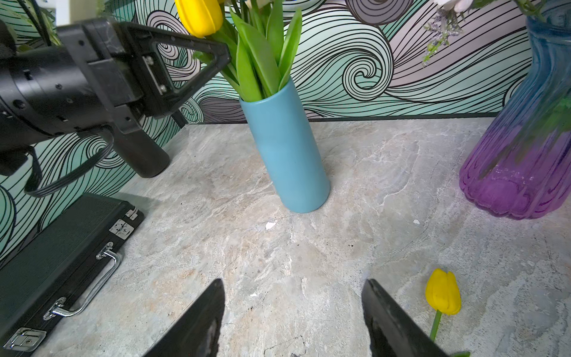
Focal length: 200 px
Q1. Ignore everything else; how wide is the blue vase at (276,118)? Use inches.
A1. 3.4

Q2. Can you tell me which is farther away, the yellow tulip bud at (201,16) or the purple vase at (516,169)?
A2. purple vase

Q3. Please identify which of the blue vase at (276,118) and the black case at (74,246) is nearest the camera.
A3. blue vase

